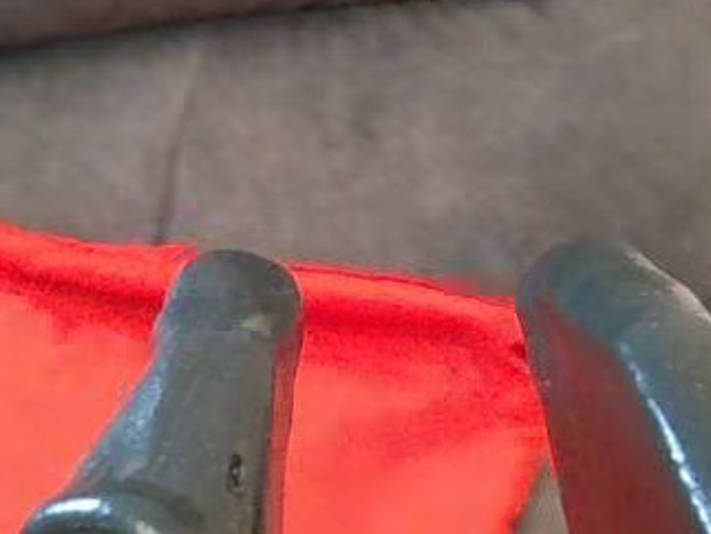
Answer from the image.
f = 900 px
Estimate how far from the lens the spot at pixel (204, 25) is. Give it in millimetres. 474 millimetres
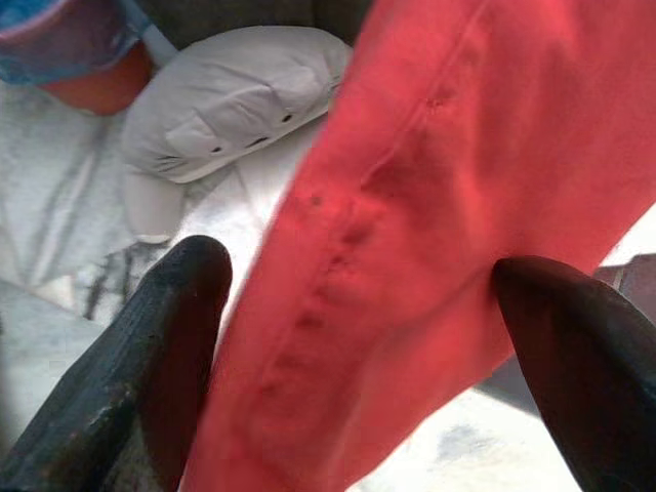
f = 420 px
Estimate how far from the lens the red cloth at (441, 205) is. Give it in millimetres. 78 millimetres
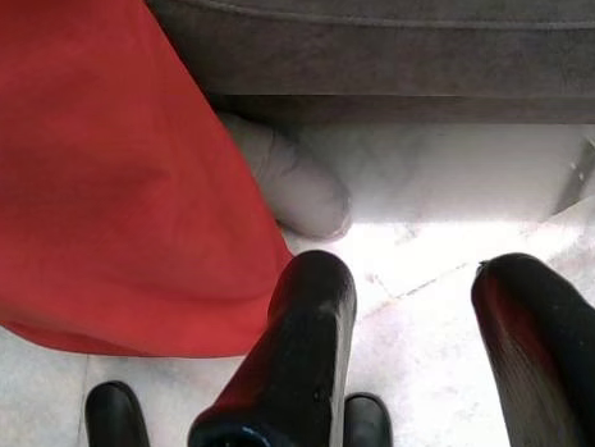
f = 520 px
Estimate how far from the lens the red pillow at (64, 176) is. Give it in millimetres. 232 millimetres
